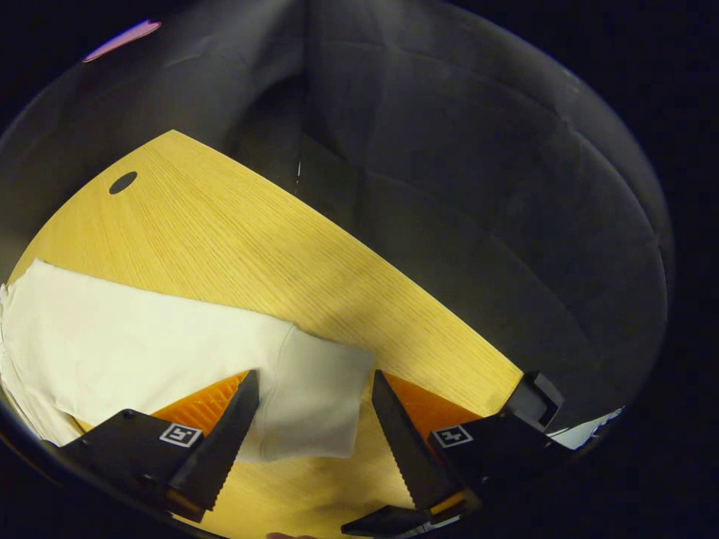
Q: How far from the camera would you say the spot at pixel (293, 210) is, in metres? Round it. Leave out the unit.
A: 0.21
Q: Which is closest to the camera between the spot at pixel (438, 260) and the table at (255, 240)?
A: table at (255, 240)
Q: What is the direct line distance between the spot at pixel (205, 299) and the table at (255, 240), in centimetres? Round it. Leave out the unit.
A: 7
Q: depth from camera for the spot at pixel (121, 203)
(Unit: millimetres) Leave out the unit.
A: 195
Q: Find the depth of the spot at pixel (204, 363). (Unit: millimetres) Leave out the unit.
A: 129
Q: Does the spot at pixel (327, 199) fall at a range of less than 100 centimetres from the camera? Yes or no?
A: Yes
